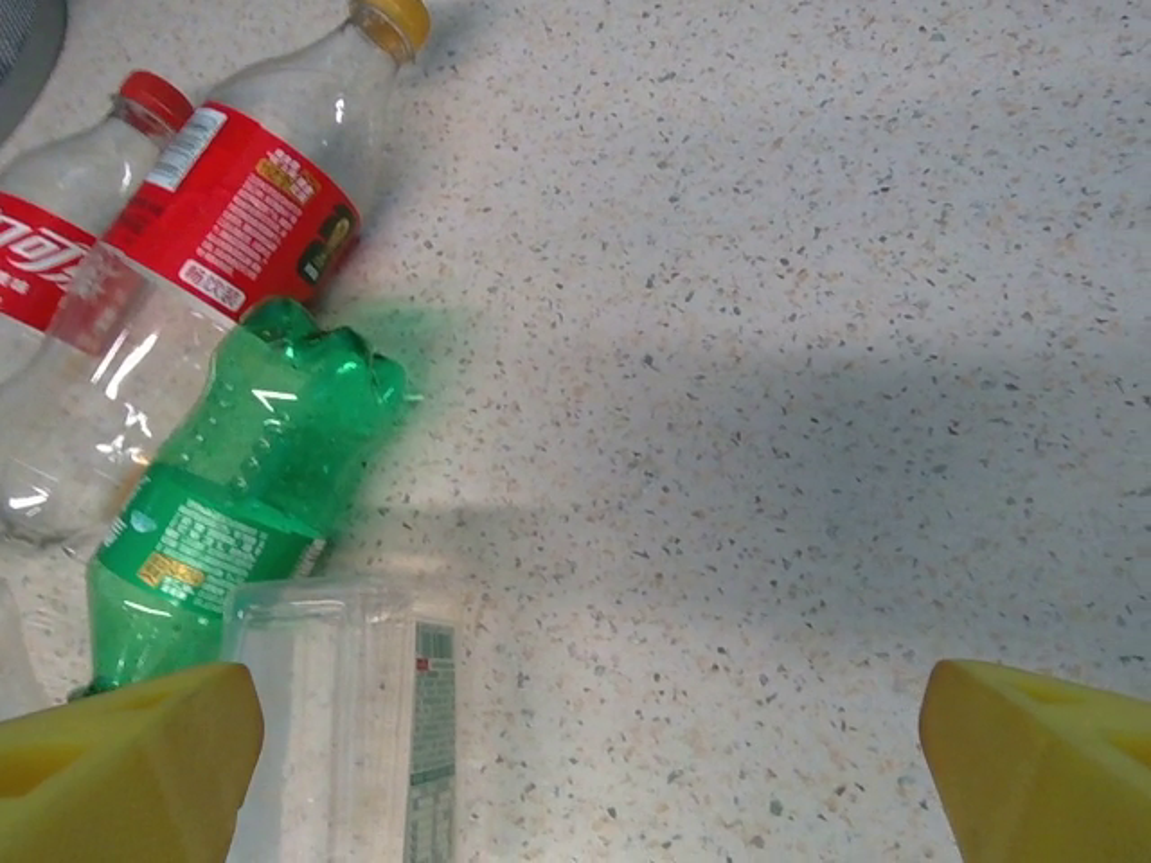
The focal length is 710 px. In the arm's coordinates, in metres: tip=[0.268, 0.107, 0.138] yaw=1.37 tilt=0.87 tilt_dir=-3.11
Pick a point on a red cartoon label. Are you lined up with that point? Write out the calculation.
Red cartoon label: pixel (234, 216)
Going straight down, the gripper lands at: (699, 711)
Offset right in the image ≈ -0.143 m
Offset up in the image ≈ 0.160 m
Image right, in the arm's axes = (cos(yaw), sin(yaw)) = (cos(1.37), sin(1.37)) = (0.199, 0.980)
Image up, in the arm's axes = (-sin(yaw), cos(yaw)) = (-0.980, 0.199)
Move = offset right × image right + offset up × image up = -0.143 × (0.199, 0.980) + 0.160 × (-0.980, 0.199) = (-0.185, -0.108) m
Target = tip + move = (0.268, 0.107) + (-0.185, -0.108) = (0.083, -0.001) m
Distance to move = √((-0.185)² + (-0.108)²) = 0.214 m
Lined up (within 0.02 m)? 0.214 ≥ 0.02, so no
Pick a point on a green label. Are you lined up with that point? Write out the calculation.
Green label: pixel (169, 543)
Going straight down, the gripper lands at: (699, 711)
Offset right in the image ≈ -0.145 m
Offset up in the image ≈ 0.045 m
Image right, in the arm's axes = (cos(yaw), sin(yaw)) = (cos(1.37), sin(1.37)) = (0.199, 0.980)
Image up, in the arm's axes = (-sin(yaw), cos(yaw)) = (-0.980, 0.199)
Move = offset right × image right + offset up × image up = -0.145 × (0.199, 0.980) + 0.045 × (-0.980, 0.199) = (-0.073, -0.133) m
Target = tip + move = (0.268, 0.107) + (-0.073, -0.133) = (0.195, -0.026) m
Distance to move = √((-0.073)² + (-0.133)²) = 0.152 m
Lined up (within 0.02 m)? 0.152 ≥ 0.02, so no
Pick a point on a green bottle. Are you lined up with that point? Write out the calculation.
Green bottle: pixel (241, 498)
Going straight down, the gripper lands at: (699, 711)
Offset right in the image ≈ -0.128 m
Offset up in the image ≈ 0.060 m
Image right, in the arm's axes = (cos(yaw), sin(yaw)) = (cos(1.37), sin(1.37)) = (0.199, 0.980)
Image up, in the arm's axes = (-sin(yaw), cos(yaw)) = (-0.980, 0.199)
Move = offset right × image right + offset up × image up = -0.128 × (0.199, 0.980) + 0.060 × (-0.980, 0.199) = (-0.084, -0.113) m
Target = tip + move = (0.268, 0.107) + (-0.084, -0.113) = (0.184, -0.006) m
Distance to move = √((-0.084)² + (-0.113)²) = 0.141 m
Lined up (within 0.02 m)? 0.141 ≥ 0.02, so no
